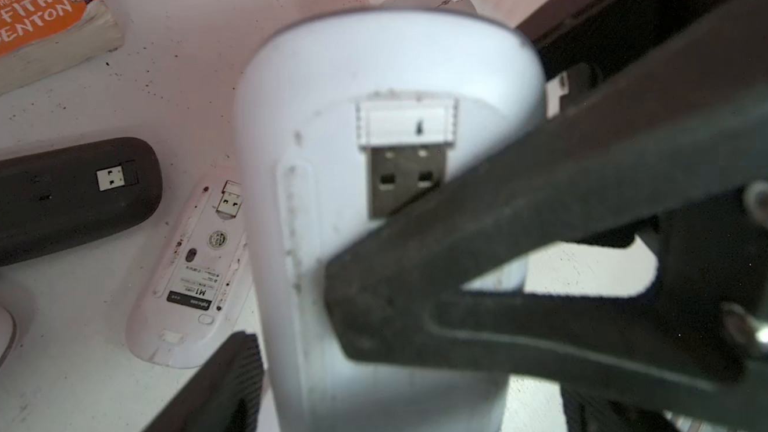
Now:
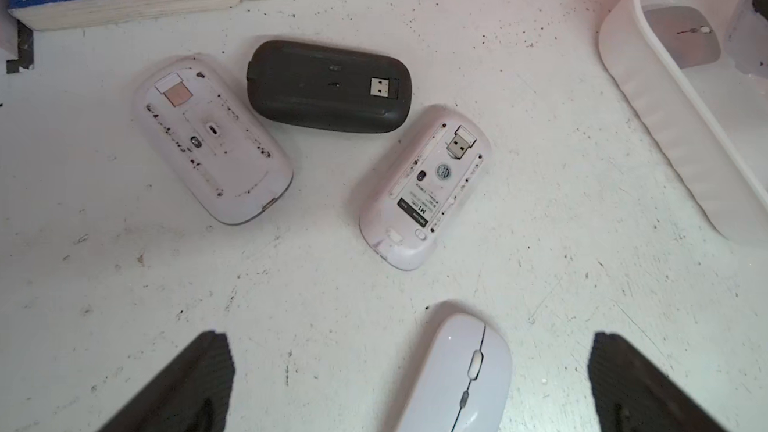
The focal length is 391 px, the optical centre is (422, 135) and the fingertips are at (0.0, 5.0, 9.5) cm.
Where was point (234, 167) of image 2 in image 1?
out of view
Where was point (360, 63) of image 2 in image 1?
[74, 161]
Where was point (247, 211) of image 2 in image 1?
out of view
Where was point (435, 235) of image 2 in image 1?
[224, 312]
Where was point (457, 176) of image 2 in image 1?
[235, 236]
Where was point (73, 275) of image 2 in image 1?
out of view
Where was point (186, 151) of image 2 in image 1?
out of view
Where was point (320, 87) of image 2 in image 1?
[24, 209]
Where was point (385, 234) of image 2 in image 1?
[159, 340]
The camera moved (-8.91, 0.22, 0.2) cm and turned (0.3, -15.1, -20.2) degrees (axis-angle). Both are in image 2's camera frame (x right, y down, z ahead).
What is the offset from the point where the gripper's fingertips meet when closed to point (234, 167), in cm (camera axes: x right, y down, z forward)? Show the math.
Match in image 1: out of view, so can't triangulate
Estimated depth ≈ 23.7 cm
Right of the camera = (x - centre x) × depth / focal length = (234 - 422) × 23.7 / 391 = -11.4 cm
Down from the camera = (y - centre y) × depth / focal length = (167 - 135) × 23.7 / 391 = 1.9 cm
From the fingertips = (right, down, depth) - fingertips = (-11.4, 1.9, 23.7) - (0.0, 5.0, 9.5) = (-11.4, -3.1, 14.2) cm
Would the fingertips close on that exact spot? no
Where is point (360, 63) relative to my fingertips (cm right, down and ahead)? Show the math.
Match in image 1: (74, 161)
Lens distortion: small
Without the rotation = (74, 161) rotated by (-0.3, 15.1, 20.2) degrees = (234, 73)
Shift in x = 234 - 360 = -126 px
Pixels from centre = 234 - 422 = -188 px
Depth = (focal length × move right - pixels from centre × move ahead) / shift = (391 × (-8.91) - (-188) × 0.2) / (-126) = (-3483.81 - (-37.6)) / (-126) = -3446.21 / (-126) = 27.4 cm
Right of the camera ≈ -4.4 cm
Down from the camera ≈ -4.7 cm
From the fingertips = (right, down, depth) - fingertips = (-4.4, -4.7, 27.4) - (0.0, 5.0, 9.5) = (-4.4, -9.7, 17.9) cm
Would the fingertips close on that exact spot? no
